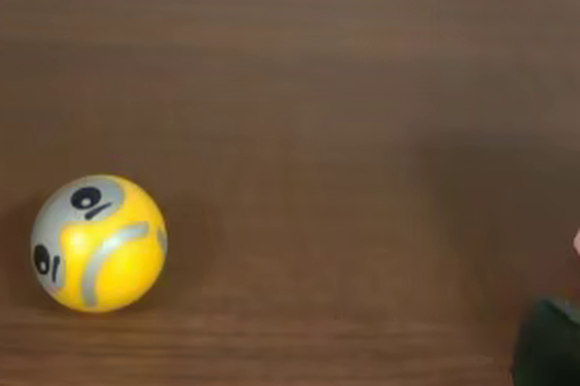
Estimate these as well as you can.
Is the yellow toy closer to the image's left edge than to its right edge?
yes
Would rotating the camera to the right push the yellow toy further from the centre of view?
yes
